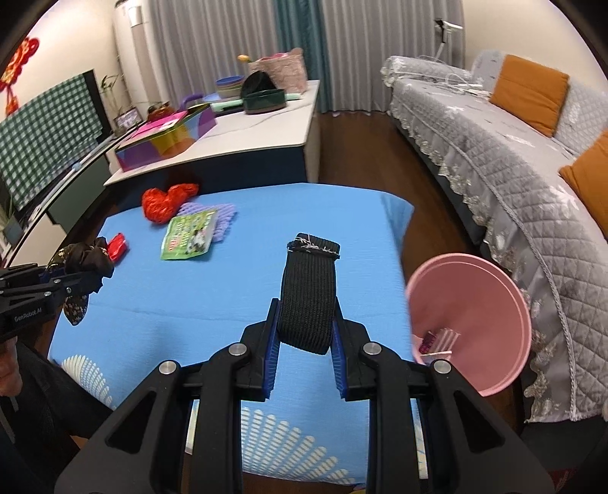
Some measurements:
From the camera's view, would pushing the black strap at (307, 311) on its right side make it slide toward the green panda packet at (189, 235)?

yes

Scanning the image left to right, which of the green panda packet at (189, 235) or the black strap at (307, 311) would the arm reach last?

the black strap

